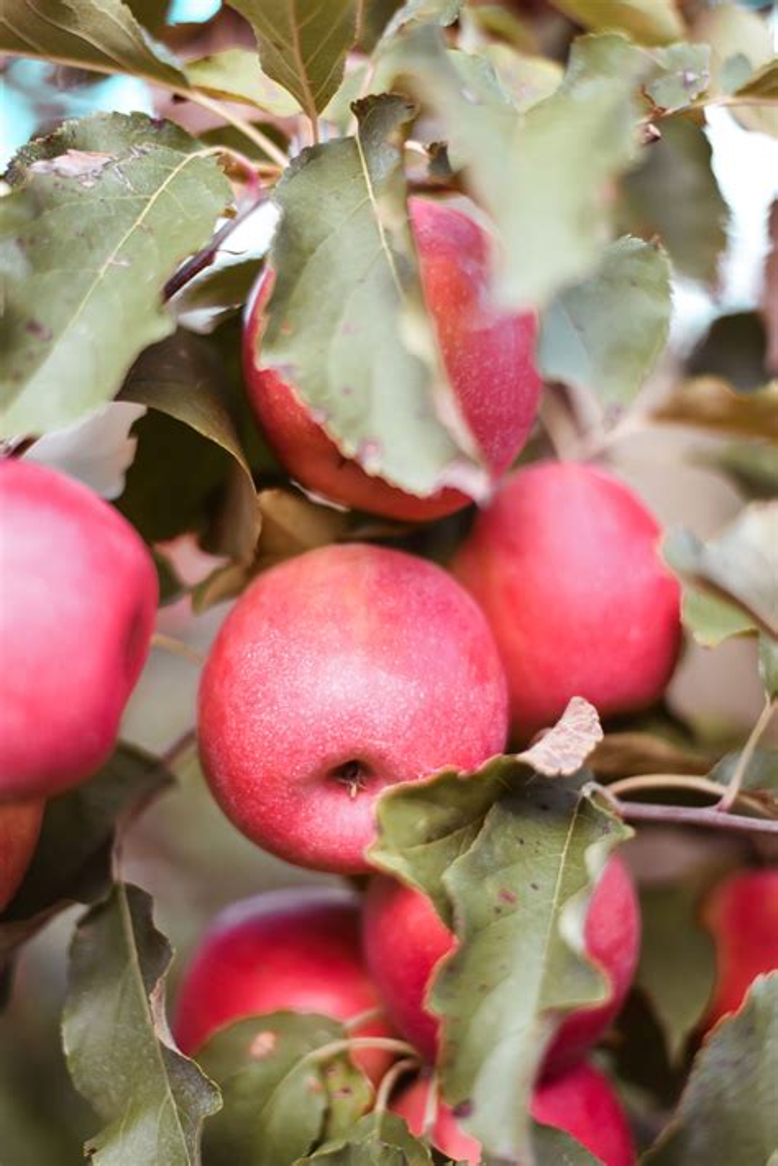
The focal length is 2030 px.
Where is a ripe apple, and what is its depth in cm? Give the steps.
Location: (345, 698)
Opposite edges: (233, 820), (450, 577)
Size in the image = sqrt((450 - 233)**2 + (820 - 577)**2) = 326 px
True size ~ 7.7 cm
Depth = focal length * true size / size in the image = 2030 * 7.7 / 326 = 47.9 cm
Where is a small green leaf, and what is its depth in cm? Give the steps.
Location: (611, 324)
Opposite edges: (575, 385), (655, 245)
Size in the image = sqrt((655 - 575)**2 + (385 - 245)**2) = 161 px
True size ~ 3.6 cm
Depth = focal length * true size / size in the image = 2030 * 3.6 / 161 = 45.4 cm
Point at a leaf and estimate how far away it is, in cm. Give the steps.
Location: (363, 312)
Opposite edges: (327, 145), (402, 486)
Size in the image = sqrt((402 - 327)**2 + (486 - 145)**2) = 349 px
True size ~ 7.5 cm
Depth = focal length * true size / size in the image = 2030 * 7.5 / 349 = 43.6 cm
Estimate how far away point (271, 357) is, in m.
0.436
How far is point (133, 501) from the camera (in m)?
0.541
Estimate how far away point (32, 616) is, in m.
0.422
